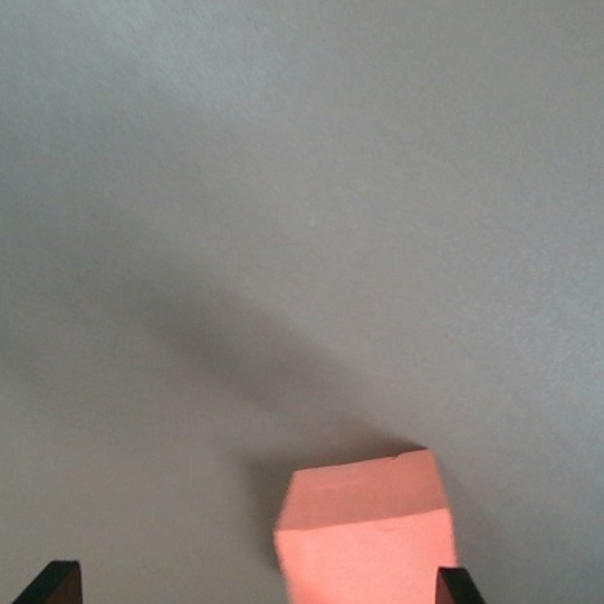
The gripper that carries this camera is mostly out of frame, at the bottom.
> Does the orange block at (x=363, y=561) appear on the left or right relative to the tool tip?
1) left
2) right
2
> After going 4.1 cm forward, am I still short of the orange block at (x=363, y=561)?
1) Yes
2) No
1
